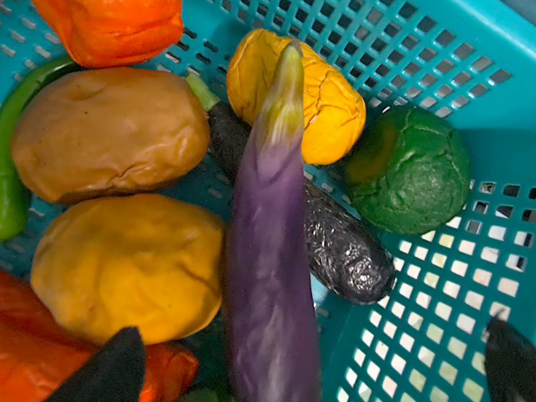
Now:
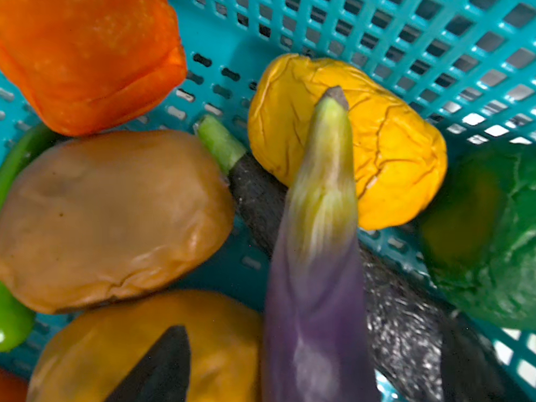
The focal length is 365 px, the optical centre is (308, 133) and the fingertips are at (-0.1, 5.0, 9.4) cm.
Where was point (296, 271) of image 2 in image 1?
[261, 153]
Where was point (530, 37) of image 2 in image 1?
[413, 26]
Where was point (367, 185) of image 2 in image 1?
[310, 121]
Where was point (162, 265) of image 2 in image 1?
[156, 163]
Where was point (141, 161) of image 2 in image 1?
[149, 84]
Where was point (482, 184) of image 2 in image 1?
[387, 130]
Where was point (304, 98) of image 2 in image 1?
[271, 57]
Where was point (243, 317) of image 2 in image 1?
[212, 216]
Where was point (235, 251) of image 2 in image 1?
[203, 182]
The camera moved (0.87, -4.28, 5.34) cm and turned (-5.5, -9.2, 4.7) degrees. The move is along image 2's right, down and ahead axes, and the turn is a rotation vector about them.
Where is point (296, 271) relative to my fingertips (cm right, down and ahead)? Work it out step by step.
Match in image 1: (261, 153)
Lens distortion: small
Without the rotation = (261, 153) rotated by (5.5, 9.2, -4.7) degrees = (320, 119)
Shift in y = 119 - 271 = -152 px
Pixels from centre = 119 - 133 = -14 px
Depth = (focal length * move down - pixels from centre * move ahead) / shift = (365 * (-4.28) - (-14) * 5.34) / (-152) = (-1562.2 - (-74.76)) / (-152) = -1487.44 / (-152) = 9.8 cm
Right of the camera ~ -0.3 cm
Down from the camera ~ 3.4 cm
Offset = (right, down, depth) - fingertips = (-0.3, 3.4, 9.8) - (-0.1, 5.0, 9.4) = (-0.2, -1.6, 0.4) cm
Would the fingertips close on that exact spot? maybe
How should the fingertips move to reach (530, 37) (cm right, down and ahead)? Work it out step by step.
Match in image 1: (413, 26)
Lens distortion: small, but non-square pixels can throw off triangulation
Estimated depth ~ 10.3 cm
Right of the camera = (x - centre x) * depth / focal length = (530 - 308) * 10.3 / 365 = 6.3 cm
Down from the camera = (y - centre y) * depth / focal length = (37 - 133) * 10.3 / 365 = -2.7 cm
Offset = (right, down, depth) - fingertips = (6.3, -2.7, 10.3) - (-0.1, 5.0, 9.4) = (6.4, -7.7, 0.9) cm
Would the fingertips close on that exact spot? no
